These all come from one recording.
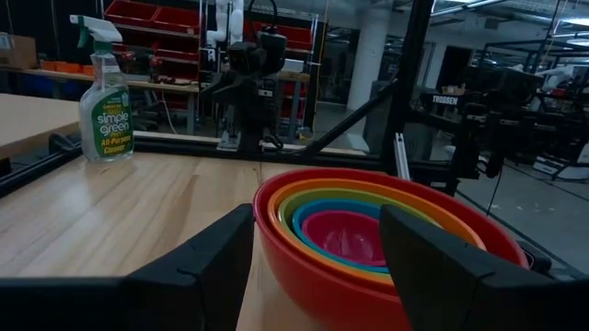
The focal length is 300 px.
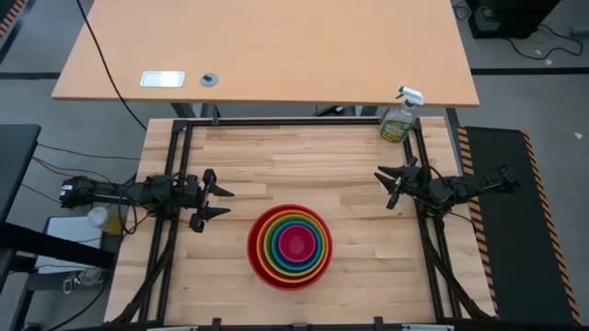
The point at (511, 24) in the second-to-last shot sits 189.5 in from the camera.
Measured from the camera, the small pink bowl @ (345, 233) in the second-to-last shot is 14.6 in away.
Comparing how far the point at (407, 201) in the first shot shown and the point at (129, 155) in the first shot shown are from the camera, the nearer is the point at (407, 201) in the first shot shown.
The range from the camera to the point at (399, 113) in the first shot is 29.5 in.
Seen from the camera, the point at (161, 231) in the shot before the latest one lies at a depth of 16.7 in.
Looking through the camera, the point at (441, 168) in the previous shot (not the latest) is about 32.3 in away.
